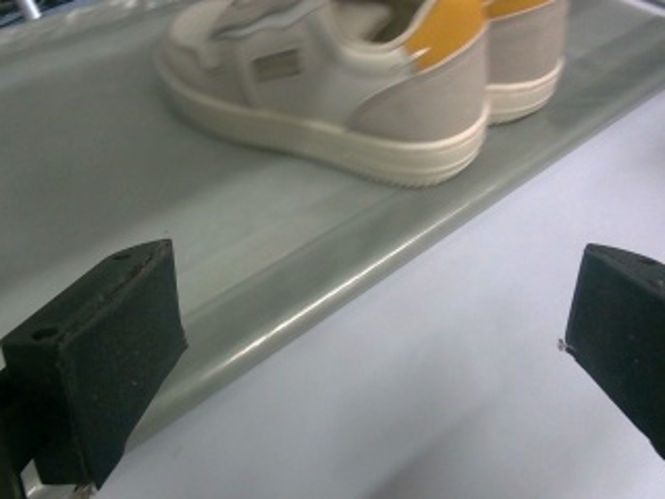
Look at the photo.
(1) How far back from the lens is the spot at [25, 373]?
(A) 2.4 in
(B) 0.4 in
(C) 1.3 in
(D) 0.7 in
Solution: A
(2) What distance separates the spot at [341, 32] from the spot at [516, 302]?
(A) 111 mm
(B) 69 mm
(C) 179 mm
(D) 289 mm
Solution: A
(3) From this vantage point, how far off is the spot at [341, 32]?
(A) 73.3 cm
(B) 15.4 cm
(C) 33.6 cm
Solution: B
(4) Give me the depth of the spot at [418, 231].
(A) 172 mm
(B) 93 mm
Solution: A
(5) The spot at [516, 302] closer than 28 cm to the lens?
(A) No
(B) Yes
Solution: B
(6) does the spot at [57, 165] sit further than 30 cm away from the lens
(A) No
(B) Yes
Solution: A
